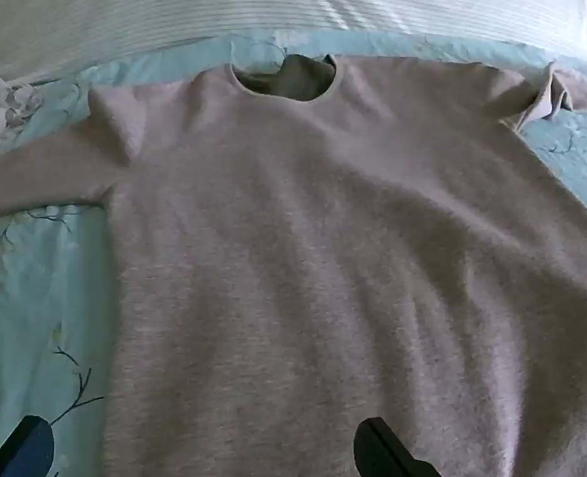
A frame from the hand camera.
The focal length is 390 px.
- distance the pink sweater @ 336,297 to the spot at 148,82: 0.44m
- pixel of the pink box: Not visible
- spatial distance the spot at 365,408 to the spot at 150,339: 0.16m
